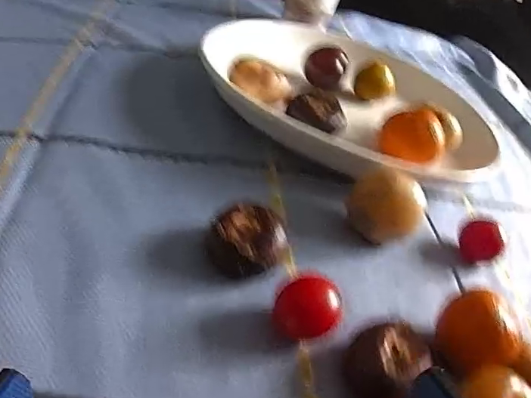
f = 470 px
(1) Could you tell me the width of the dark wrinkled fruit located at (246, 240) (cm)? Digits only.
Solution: 4.0
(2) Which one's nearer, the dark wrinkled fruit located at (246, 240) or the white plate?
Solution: dark wrinkled fruit
